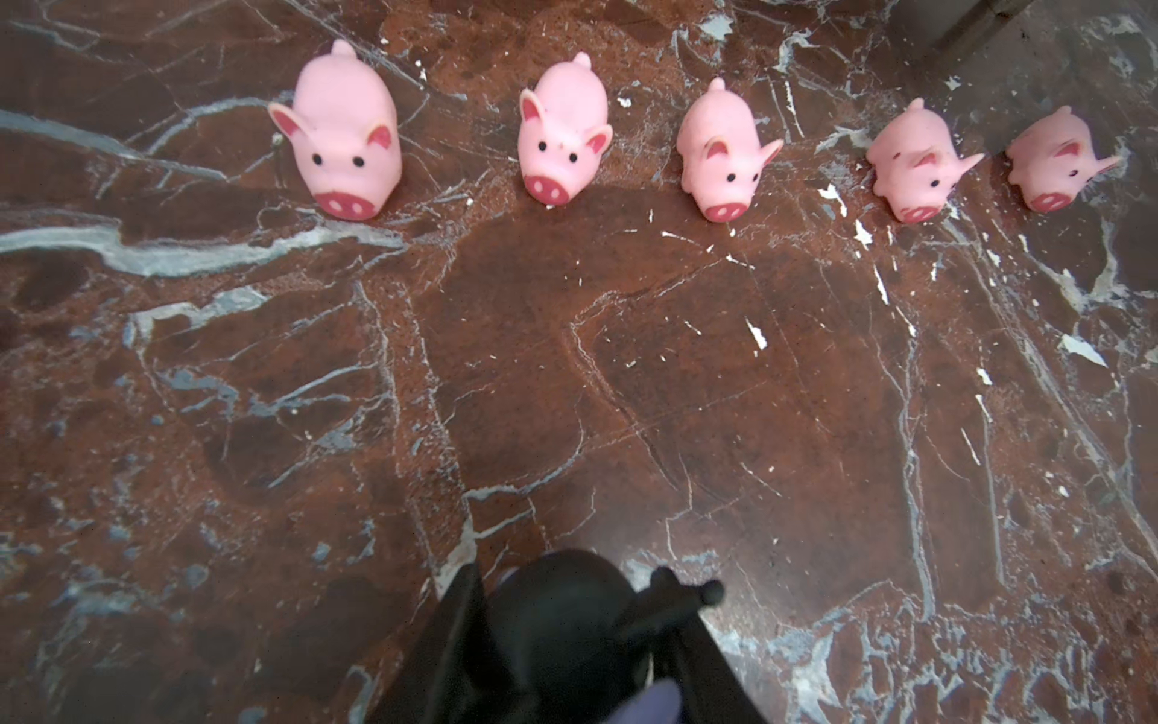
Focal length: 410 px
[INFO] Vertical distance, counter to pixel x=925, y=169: 1 inch
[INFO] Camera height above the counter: 5 inches
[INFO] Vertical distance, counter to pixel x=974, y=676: 0 inches
